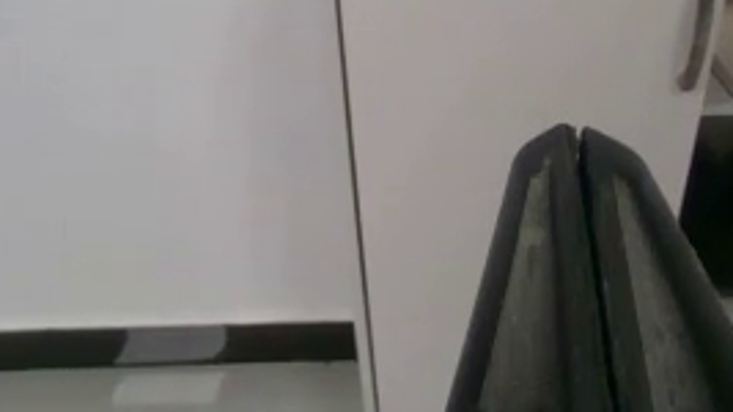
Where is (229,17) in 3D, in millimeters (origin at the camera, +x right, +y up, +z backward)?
(-125, 177, -865)

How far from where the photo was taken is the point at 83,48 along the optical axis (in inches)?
35.16

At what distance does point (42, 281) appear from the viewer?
1113 millimetres

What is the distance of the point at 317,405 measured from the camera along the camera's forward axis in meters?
1.13

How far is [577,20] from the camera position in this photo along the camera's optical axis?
55.5 cm

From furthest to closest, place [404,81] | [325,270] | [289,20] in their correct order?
1. [325,270]
2. [289,20]
3. [404,81]

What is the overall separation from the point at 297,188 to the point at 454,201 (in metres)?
0.37

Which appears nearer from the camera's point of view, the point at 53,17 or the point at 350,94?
the point at 350,94

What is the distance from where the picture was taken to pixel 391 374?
2.623ft

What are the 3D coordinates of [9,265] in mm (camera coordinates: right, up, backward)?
(-402, -67, -1093)

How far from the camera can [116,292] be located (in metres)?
1.12

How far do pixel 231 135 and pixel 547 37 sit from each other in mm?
469

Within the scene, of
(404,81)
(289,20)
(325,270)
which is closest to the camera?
(404,81)

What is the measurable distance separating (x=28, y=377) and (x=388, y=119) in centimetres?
78.1

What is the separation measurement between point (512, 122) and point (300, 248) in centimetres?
50.3

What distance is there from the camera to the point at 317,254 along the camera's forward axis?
107.1 cm

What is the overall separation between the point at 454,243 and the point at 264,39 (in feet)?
1.03

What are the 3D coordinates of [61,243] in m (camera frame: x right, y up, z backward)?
(-0.337, -0.041, -1.068)

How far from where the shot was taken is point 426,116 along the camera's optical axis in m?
0.61

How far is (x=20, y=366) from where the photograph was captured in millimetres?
1199

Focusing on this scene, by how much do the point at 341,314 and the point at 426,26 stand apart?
62.3 centimetres

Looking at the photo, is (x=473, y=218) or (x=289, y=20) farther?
(x=289, y=20)

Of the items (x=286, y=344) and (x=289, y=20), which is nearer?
(x=289, y=20)
